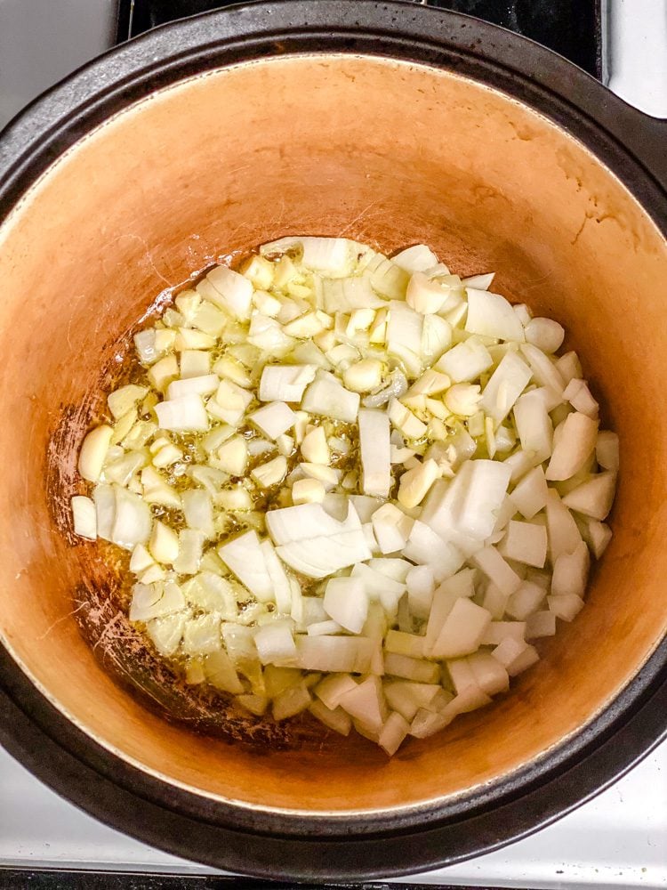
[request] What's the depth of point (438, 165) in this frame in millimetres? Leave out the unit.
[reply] 292
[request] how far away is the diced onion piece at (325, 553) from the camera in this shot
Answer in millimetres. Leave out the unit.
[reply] 297
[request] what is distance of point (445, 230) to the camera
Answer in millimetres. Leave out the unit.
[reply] 315
